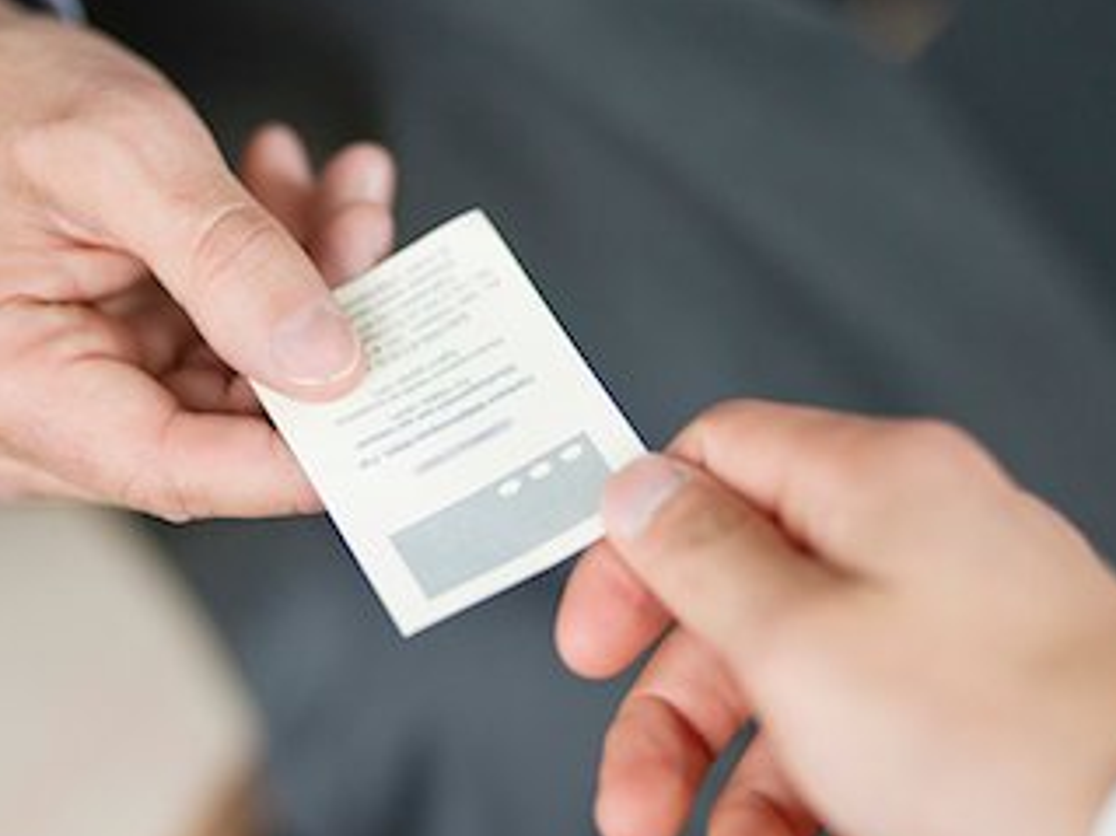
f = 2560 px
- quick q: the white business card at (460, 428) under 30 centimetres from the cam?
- No.
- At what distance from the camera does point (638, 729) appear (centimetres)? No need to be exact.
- Roughly 51 centimetres.
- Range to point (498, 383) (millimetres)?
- Roughly 512 millimetres.
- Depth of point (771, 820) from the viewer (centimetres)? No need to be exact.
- Roughly 50 centimetres.
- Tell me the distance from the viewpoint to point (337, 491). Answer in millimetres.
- Roughly 510 millimetres.
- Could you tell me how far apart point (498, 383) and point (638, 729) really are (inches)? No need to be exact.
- Roughly 3 inches.
